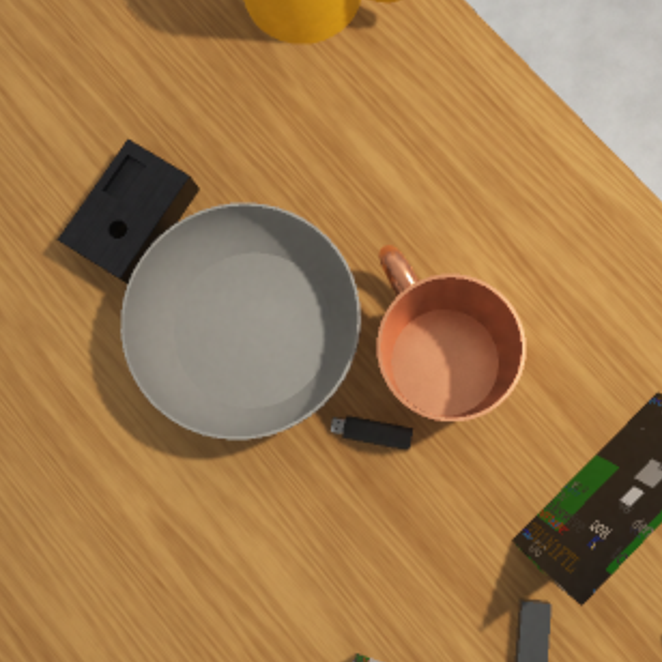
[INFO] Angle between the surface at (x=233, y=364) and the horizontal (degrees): 0
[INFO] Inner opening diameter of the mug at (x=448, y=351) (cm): 6.7
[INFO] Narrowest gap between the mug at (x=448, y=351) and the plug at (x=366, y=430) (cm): 0.9
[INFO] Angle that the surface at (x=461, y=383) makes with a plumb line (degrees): 90
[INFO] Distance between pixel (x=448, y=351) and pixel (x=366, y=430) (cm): 6.2
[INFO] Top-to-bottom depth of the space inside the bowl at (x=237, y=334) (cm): 3.7
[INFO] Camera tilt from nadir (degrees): 10
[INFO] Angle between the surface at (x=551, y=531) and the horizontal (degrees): 71
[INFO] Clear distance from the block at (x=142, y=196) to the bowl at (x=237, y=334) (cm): 1.3
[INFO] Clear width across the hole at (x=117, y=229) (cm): 1.0
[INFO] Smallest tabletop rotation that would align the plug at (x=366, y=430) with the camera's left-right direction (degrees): 11
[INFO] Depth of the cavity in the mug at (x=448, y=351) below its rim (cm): 6.5
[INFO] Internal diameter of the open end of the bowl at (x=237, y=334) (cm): 11.9
